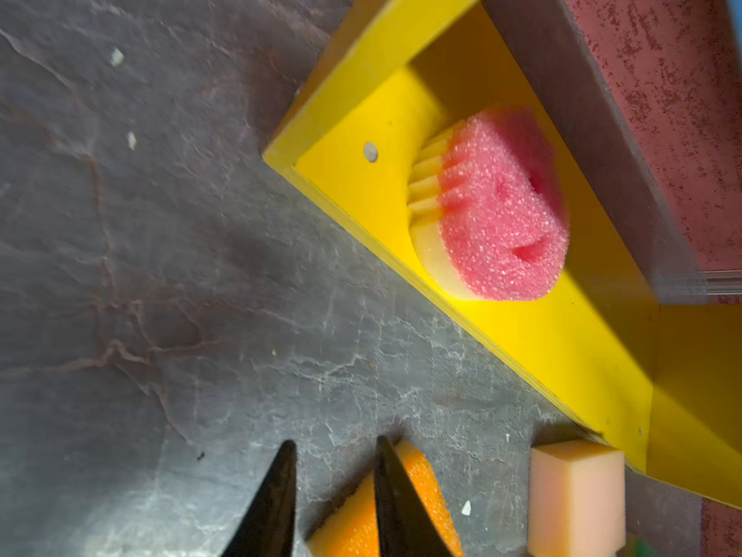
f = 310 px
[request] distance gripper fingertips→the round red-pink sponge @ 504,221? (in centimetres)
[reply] 13.3 cm.
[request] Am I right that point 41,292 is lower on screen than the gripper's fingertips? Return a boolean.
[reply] False.
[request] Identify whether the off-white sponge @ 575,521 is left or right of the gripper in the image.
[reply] Right.
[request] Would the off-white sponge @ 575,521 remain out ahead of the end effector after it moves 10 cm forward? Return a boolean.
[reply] False
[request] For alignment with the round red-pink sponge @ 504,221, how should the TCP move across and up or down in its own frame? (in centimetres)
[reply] Right 8.8 cm; up 3.9 cm.
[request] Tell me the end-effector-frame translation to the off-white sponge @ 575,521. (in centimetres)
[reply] Right 17.3 cm; down 15.8 cm; forward 6.3 cm.
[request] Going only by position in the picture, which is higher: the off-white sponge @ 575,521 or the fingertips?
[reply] The fingertips.
